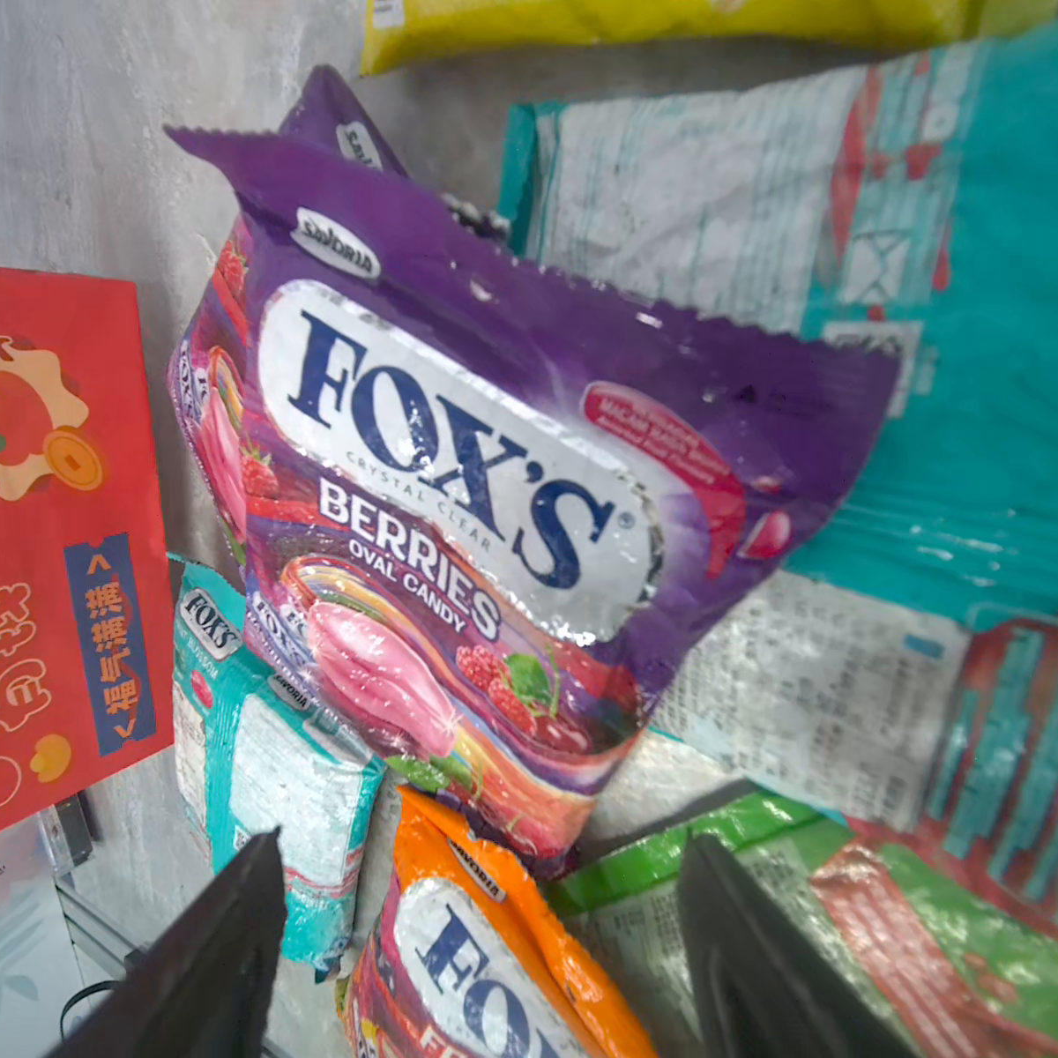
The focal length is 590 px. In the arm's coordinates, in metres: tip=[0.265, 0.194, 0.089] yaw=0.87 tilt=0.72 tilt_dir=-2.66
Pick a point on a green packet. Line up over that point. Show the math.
Green packet: pixel (965, 953)
Where the gripper would land: (595, 750)
Offset right in the picture ≈ 0.066 m
Offset up in the picture ≈ -0.030 m
Picture right, in the arm's axes = (cos(yaw), sin(yaw)) = (cos(0.87), sin(0.87)) = (0.645, 0.764)
Picture up, in the arm's axes = (-sin(yaw), cos(yaw)) = (-0.764, 0.645)
Move = offset right · picture right + offset up · picture up = 0.066 · (0.645, 0.764) + (-0.030) · (-0.764, 0.645) = (0.065, 0.031) m
New position = tip + move = (0.265, 0.194) + (0.065, 0.031) = (0.330, 0.225) m
Distance to move = √(0.065² + 0.031²) = 0.072 m
Lined up already (within 0.02 m)? 0.072 ≥ 0.02, so no
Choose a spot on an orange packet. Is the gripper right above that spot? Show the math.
Orange packet: pixel (487, 935)
Where the gripper would land: (595, 750)
Offset right in the picture ≈ -0.037 m
Offset up in the picture ≈ -0.073 m
Picture right, in the arm's axes = (cos(yaw), sin(yaw)) = (cos(0.87), sin(0.87)) = (0.645, 0.764)
Picture up, in the arm's axes = (-sin(yaw), cos(yaw)) = (-0.764, 0.645)
Move = offset right · picture right + offset up · picture up = -0.037 · (0.645, 0.764) + (-0.073) · (-0.764, 0.645) = (0.032, -0.075) m
New position = tip + move = (0.265, 0.194) + (0.032, -0.075) = (0.297, 0.119) m
Distance to move = √(0.032² + (-0.075)²) = 0.082 m
Lined up (within 0.02 m)? 0.082 ≥ 0.02, so no
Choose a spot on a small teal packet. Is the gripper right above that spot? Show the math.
Small teal packet: pixel (269, 778)
Where the gripper would land: (595, 750)
Offset right in the picture ≈ -0.137 m
Offset up in the picture ≈ -0.064 m
Picture right, in the arm's axes = (cos(yaw), sin(yaw)) = (cos(0.87), sin(0.87)) = (0.645, 0.764)
Picture up, in the arm's axes = (-sin(yaw), cos(yaw)) = (-0.764, 0.645)
Move = offset right · picture right + offset up · picture up = -0.137 · (0.645, 0.764) + (-0.064) · (-0.764, 0.645) = (-0.039, -0.146) m
New position = tip + move = (0.265, 0.194) + (-0.039, -0.146) = (0.226, 0.048) m
Distance to move = √((-0.039)² + (-0.146)²) = 0.151 m
Lined up (within 0.02 m)? 0.151 ≥ 0.02, so no
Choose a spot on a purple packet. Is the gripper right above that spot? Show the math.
Purple packet: pixel (460, 477)
Where the gripper would land: (595, 750)
Offset right in the picture ≈ -0.024 m
Offset up in the picture ≈ 0.055 m
Picture right, in the arm's axes = (cos(yaw), sin(yaw)) = (cos(0.87), sin(0.87)) = (0.645, 0.764)
Picture up, in the arm's axes = (-sin(yaw), cos(yaw)) = (-0.764, 0.645)
Move = offset right · picture right + offset up · picture up = -0.024 · (0.645, 0.764) + 0.055 · (-0.764, 0.645) = (-0.058, 0.017) m
New position = tip + move = (0.265, 0.194) + (-0.058, 0.017) = (0.207, 0.211) m
Distance to move = √((-0.058)² + 0.017²) = 0.060 m
Lined up (within 0.02 m)? 0.060 ≥ 0.02, so no
